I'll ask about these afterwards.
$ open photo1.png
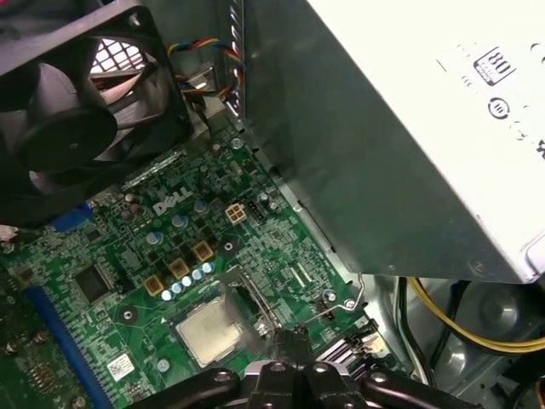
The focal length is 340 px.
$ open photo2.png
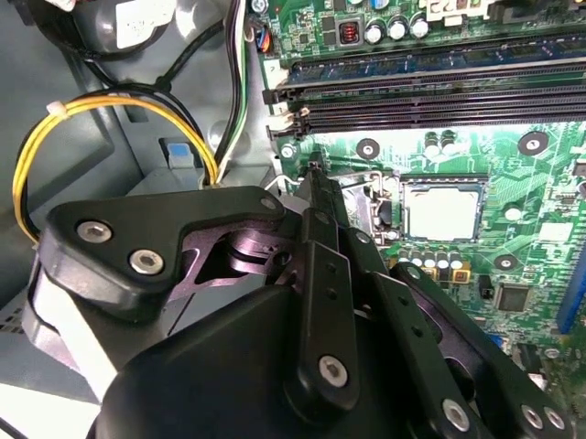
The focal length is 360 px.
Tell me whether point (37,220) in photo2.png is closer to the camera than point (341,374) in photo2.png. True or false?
false
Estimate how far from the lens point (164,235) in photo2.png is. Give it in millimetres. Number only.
81
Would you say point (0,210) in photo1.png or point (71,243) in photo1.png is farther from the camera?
point (71,243) in photo1.png
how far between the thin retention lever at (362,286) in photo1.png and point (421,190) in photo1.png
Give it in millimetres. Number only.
143
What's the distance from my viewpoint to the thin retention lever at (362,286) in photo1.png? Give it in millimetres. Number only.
231
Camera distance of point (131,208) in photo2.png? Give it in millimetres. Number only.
83
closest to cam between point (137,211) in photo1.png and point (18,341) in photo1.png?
point (18,341) in photo1.png
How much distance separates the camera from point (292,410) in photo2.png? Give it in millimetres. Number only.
61
